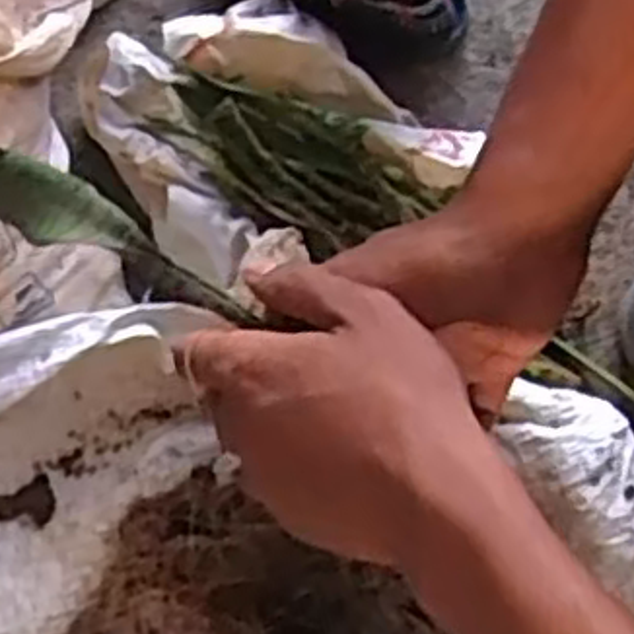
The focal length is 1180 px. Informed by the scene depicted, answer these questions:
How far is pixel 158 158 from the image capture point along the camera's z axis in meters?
0.801

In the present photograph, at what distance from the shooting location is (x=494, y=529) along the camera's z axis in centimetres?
34.6

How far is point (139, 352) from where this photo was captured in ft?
2.701

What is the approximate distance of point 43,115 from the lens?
2.506 ft

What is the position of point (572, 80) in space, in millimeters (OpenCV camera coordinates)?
(90, -83, 404)

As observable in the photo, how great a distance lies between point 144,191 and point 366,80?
17.7 centimetres

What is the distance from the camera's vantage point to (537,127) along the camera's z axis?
410mm

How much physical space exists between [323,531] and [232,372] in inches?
2.41

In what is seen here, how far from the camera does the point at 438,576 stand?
352 millimetres

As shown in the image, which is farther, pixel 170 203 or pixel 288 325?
pixel 170 203

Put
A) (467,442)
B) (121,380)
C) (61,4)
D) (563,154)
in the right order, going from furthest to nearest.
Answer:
(121,380) > (61,4) > (563,154) > (467,442)

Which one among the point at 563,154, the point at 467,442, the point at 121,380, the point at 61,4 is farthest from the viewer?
the point at 121,380

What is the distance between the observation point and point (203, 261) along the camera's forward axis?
789 mm

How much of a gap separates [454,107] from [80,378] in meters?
0.331

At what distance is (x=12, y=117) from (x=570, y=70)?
1.438 feet

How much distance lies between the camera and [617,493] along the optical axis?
758mm

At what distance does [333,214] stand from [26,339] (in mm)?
213

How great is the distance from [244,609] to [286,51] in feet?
1.244

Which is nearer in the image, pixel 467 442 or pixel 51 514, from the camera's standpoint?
pixel 467 442

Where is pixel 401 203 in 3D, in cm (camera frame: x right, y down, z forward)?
(5.9, -7.9, 81.9)

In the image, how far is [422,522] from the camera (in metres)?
0.358

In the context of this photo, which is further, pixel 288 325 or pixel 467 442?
pixel 288 325

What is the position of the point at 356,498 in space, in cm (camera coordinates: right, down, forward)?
(1.3, 5.6, 37.9)
